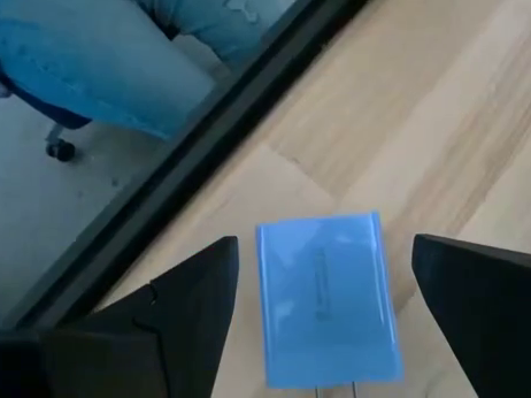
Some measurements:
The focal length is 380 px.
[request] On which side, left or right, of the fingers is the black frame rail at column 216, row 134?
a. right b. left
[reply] b
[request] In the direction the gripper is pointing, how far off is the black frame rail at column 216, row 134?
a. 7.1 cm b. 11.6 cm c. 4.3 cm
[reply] a
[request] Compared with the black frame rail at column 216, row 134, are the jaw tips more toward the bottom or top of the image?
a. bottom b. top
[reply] a
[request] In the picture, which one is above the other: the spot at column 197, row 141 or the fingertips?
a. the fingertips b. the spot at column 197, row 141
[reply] b
